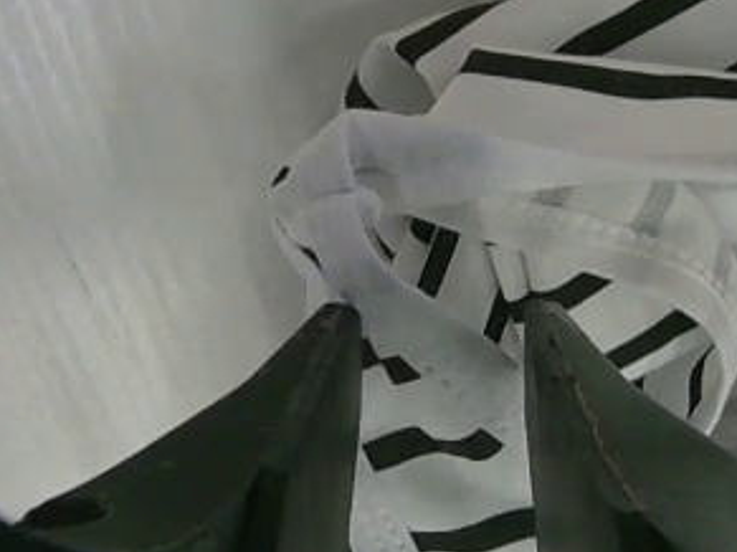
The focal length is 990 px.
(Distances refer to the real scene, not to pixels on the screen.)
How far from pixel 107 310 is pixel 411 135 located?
77 millimetres

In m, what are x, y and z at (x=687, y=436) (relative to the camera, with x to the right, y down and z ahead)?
(0.030, 0.015, 0.093)

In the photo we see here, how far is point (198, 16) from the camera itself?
175mm

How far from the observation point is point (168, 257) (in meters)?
0.19

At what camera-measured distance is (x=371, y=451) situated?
0.528ft

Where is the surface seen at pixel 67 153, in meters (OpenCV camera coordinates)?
(-0.053, -0.022, 0.177)

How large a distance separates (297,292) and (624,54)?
8.1cm

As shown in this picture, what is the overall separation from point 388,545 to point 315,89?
3.28 inches

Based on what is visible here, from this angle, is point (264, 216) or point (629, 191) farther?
point (264, 216)

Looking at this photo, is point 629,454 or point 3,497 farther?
point 3,497

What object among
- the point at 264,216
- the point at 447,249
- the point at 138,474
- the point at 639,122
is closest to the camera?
the point at 138,474

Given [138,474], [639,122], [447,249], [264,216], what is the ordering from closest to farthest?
[138,474] < [639,122] < [447,249] < [264,216]

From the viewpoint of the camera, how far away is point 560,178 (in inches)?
5.71

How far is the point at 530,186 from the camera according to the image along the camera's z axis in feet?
0.48

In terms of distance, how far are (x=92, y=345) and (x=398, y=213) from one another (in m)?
0.07

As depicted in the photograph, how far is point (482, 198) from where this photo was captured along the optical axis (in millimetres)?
156

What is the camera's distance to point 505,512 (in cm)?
17.0

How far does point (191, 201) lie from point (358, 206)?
0.182 feet

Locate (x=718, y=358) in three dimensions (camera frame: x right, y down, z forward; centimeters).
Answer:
(6.4, 1.5, 17.8)

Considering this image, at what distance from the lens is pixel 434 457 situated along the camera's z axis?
0.535 ft

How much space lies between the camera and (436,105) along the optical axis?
5.93 inches

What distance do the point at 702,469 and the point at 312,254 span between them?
3.02 inches

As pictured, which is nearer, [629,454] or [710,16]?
[629,454]
